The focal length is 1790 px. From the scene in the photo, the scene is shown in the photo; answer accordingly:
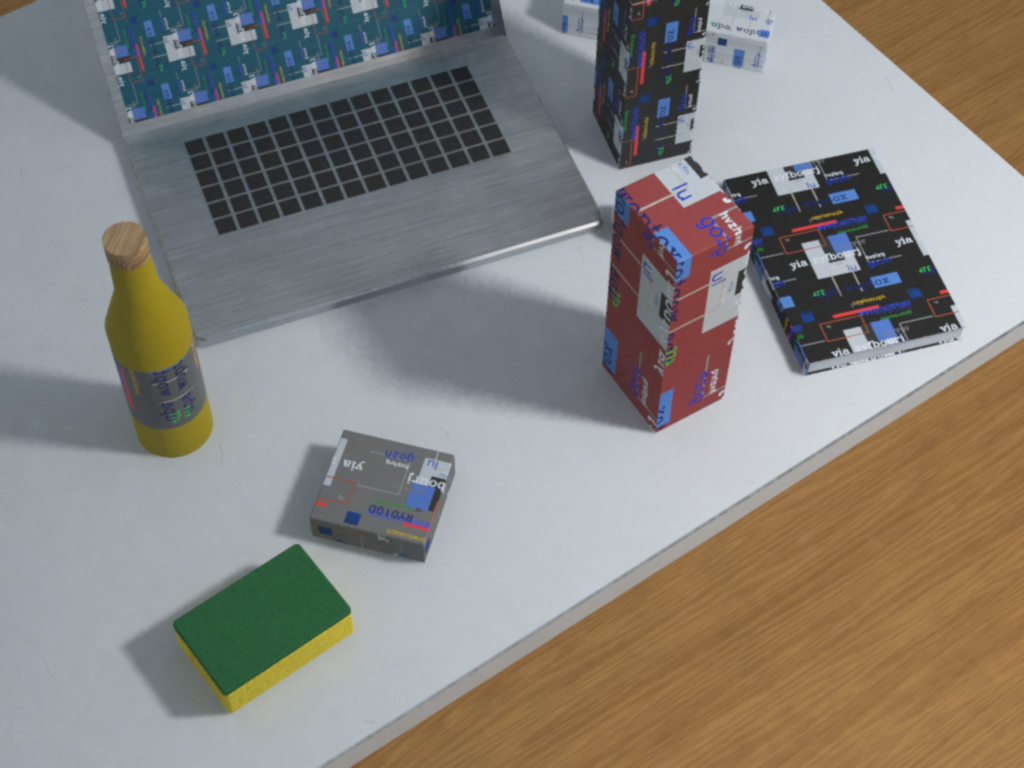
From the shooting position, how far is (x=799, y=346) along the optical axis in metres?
1.433

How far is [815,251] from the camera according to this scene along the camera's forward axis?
4.883ft

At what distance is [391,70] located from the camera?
161.3 centimetres

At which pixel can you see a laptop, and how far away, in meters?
[330, 149], 1.557 meters

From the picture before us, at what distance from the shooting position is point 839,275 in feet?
4.835

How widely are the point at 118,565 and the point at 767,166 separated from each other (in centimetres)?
65.4

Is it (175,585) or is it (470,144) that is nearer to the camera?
(175,585)

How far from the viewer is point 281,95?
5.233ft

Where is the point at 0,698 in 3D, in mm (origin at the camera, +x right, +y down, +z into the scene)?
(-364, 224, 1273)

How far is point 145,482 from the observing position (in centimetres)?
137.7

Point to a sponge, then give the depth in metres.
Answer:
(264,627), 1.266 metres

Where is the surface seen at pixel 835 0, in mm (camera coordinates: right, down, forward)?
(462, -548, 2554)

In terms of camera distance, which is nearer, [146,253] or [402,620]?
[146,253]

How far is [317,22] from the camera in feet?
5.193

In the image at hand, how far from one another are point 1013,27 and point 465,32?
3.885 ft

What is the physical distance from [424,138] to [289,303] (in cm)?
21.0

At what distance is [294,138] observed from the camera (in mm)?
1564

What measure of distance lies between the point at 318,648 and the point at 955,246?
2.107 feet

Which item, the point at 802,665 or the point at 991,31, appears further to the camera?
the point at 991,31
